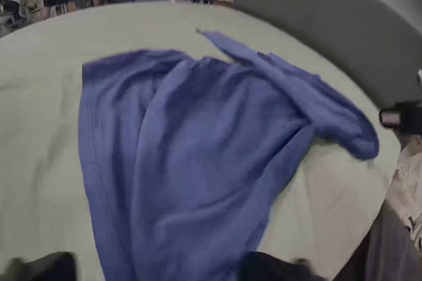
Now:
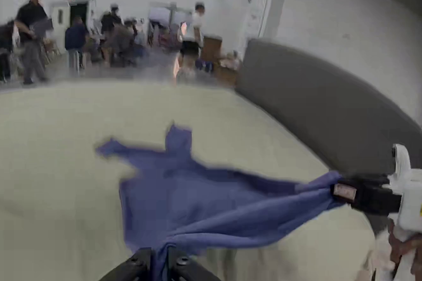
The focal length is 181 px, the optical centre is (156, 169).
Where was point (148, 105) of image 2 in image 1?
[142, 10]
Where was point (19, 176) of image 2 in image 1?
[8, 68]
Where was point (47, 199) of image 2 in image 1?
[35, 67]
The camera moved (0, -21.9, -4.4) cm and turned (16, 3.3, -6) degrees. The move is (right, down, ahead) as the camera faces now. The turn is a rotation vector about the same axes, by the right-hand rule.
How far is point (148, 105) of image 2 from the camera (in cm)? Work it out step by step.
Same point in image 1: (142, 10)
Lens distortion: too large to triangulate
Estimated depth ≈ 81.4 cm
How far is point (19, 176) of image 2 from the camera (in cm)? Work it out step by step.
Same point in image 1: (8, 68)
Lens distortion: too large to triangulate
Estimated depth ≈ 38.9 cm
